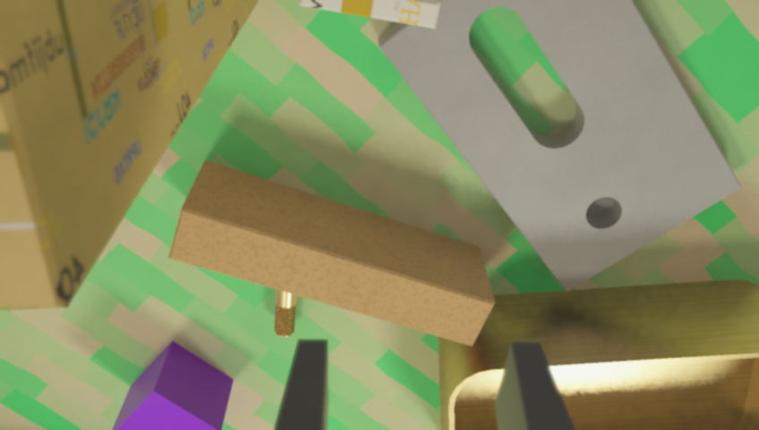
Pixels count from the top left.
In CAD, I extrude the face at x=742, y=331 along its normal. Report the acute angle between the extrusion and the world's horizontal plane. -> Roughly 0°.
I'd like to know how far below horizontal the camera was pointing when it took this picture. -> Roughly 63°.
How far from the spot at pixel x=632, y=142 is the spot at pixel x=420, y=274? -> Roughly 8.4 cm.
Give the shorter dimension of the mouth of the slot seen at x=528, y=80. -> Roughly 1.8 cm.
